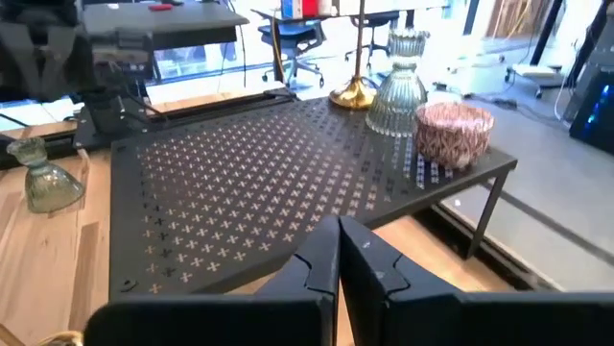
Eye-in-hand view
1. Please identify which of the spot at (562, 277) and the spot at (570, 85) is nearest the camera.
the spot at (562, 277)
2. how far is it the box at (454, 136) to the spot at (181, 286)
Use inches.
8.7 in
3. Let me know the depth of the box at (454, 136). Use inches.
9.7 in
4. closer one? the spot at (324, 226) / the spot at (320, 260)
the spot at (320, 260)
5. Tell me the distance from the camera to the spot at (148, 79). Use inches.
14.0 in
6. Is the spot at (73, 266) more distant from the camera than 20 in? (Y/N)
N
